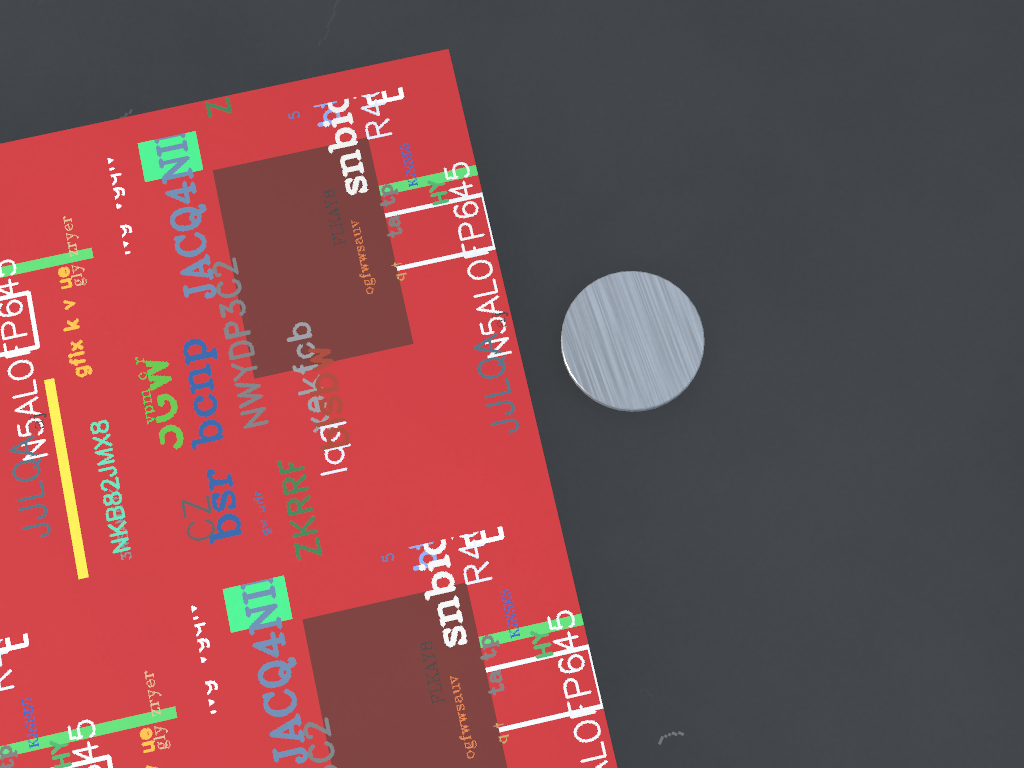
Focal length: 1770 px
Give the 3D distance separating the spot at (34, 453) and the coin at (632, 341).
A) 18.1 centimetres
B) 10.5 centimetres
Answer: B
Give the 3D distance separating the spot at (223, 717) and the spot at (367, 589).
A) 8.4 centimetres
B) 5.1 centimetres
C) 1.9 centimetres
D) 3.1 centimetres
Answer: D
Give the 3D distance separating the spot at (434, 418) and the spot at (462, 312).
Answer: 1.9 centimetres
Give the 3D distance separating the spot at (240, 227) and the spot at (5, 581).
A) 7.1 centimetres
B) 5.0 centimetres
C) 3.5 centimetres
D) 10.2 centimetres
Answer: A
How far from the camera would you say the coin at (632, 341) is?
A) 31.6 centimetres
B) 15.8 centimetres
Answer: A
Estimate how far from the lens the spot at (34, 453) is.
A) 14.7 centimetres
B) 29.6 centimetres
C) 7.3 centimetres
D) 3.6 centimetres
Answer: B
